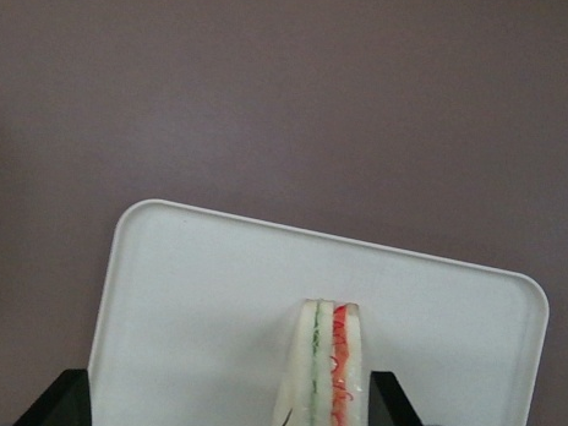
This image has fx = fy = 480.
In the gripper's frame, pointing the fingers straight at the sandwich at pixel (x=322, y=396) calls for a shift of 5.6 centimetres right and 11.8 centimetres down.
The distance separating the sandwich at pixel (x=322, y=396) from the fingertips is 23.6 centimetres.
